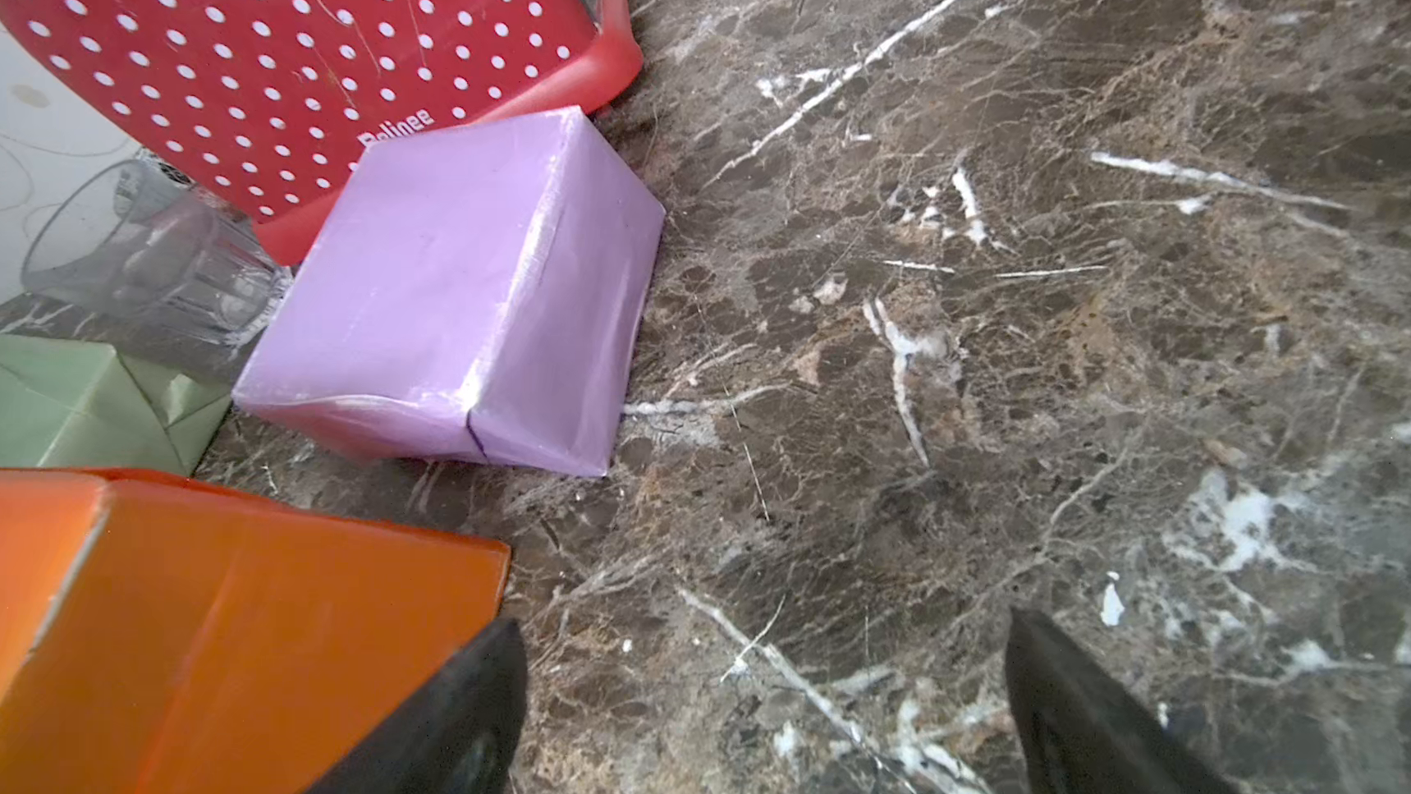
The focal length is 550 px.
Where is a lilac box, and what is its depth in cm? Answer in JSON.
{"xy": [453, 330], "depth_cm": 20.1}
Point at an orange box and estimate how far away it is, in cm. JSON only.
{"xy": [207, 631], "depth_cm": 14.2}
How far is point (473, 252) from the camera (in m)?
0.22
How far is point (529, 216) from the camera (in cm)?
21.5
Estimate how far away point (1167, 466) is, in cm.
18.4
